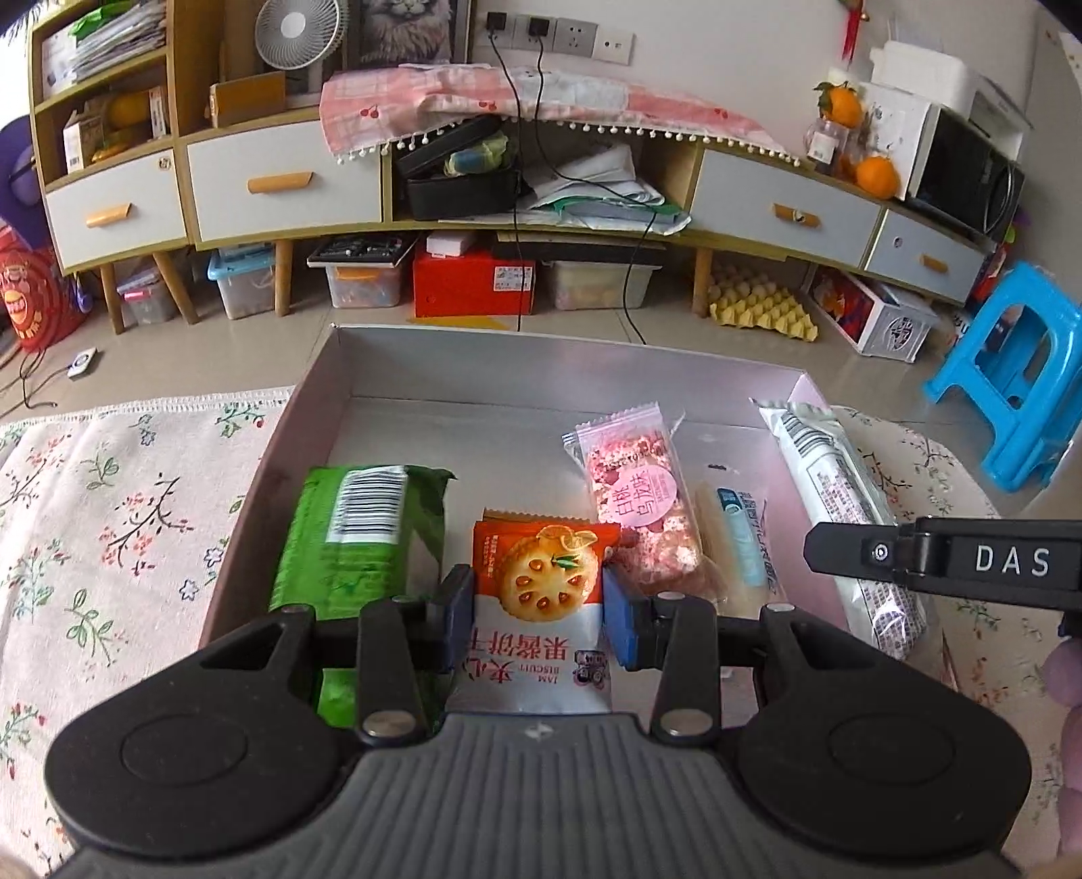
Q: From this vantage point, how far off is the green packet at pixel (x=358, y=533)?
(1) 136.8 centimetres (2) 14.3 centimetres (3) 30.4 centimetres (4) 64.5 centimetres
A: 2
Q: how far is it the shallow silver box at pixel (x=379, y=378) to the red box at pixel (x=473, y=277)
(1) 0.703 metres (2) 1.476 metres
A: 1
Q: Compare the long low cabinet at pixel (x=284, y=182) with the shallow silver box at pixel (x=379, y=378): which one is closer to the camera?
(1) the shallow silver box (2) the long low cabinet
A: 1
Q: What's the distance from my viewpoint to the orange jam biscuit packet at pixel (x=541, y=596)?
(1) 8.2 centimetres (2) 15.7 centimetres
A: 2
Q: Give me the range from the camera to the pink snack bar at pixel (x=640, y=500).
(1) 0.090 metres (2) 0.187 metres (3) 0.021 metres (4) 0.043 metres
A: 2
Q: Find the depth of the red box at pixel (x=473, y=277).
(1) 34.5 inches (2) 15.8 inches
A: 1
